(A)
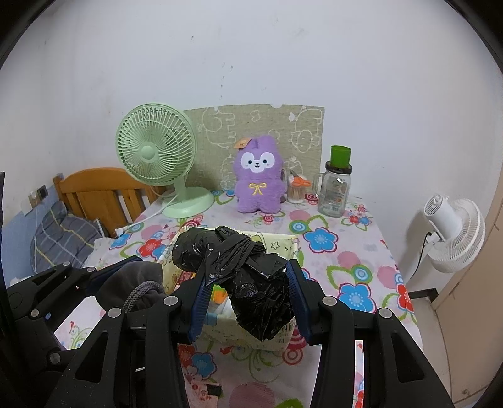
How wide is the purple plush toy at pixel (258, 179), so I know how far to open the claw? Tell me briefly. Something like 12.3 centimetres.
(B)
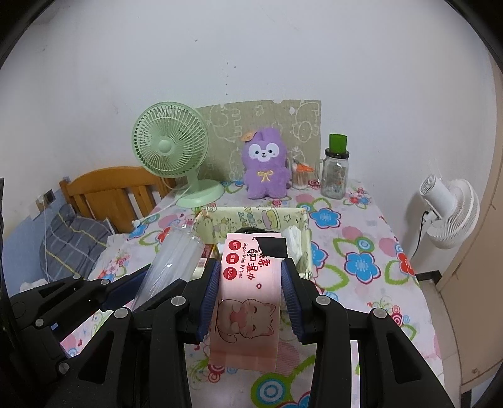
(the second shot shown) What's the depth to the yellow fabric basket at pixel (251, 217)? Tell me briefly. That's 35.9 centimetres.
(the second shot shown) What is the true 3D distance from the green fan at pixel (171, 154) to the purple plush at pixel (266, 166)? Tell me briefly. It comes to 26.2 centimetres.
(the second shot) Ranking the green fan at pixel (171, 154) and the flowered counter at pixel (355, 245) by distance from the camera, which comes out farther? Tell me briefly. The farther one is the green fan.
